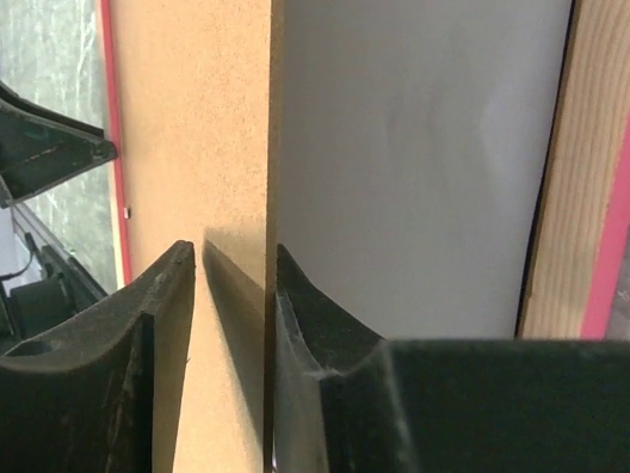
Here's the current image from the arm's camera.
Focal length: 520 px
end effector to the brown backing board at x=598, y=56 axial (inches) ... 1.4
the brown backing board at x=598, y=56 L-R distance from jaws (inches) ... 3.9 to the right
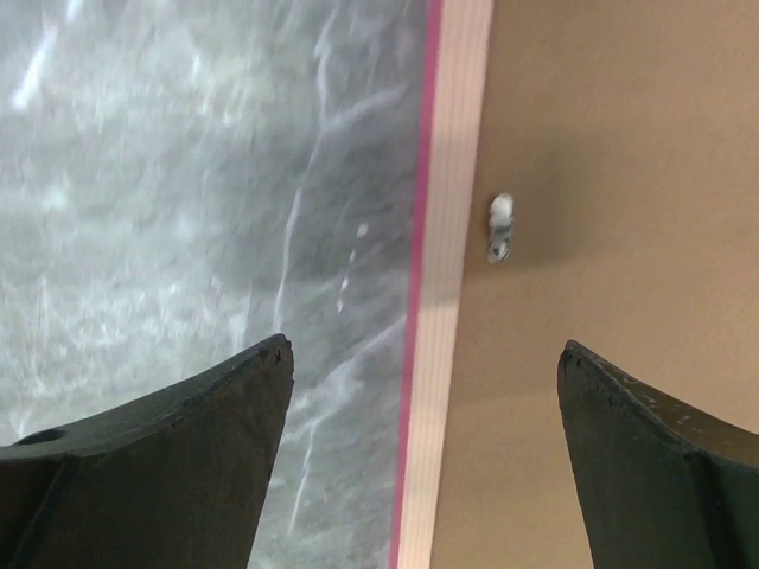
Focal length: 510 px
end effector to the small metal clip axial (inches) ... 2.1
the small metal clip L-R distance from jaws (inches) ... 1.0 to the right
